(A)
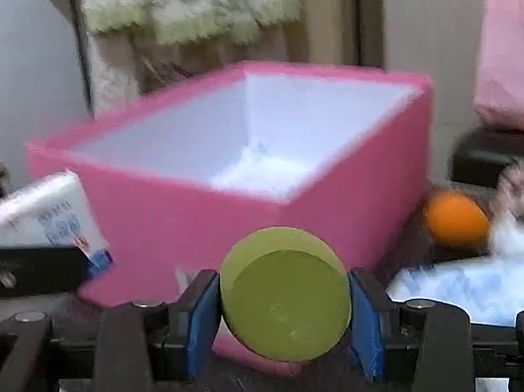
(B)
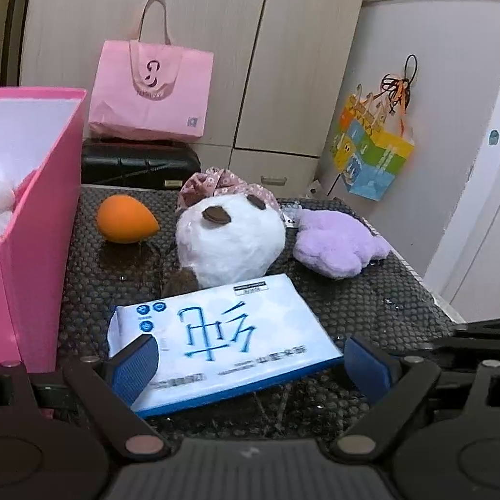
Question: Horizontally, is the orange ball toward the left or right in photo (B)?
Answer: Left

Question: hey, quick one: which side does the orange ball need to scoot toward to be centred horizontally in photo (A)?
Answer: Left

